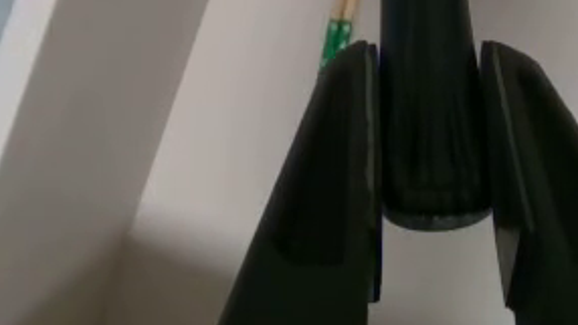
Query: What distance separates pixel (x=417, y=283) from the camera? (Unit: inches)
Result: 15.3 inches
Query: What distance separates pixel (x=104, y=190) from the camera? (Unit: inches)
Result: 14.9 inches
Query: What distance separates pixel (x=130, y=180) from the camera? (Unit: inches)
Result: 15.8 inches
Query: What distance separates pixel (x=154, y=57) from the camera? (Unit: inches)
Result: 14.8 inches
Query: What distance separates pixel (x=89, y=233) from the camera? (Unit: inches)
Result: 15.1 inches
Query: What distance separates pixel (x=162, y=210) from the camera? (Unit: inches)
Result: 16.7 inches
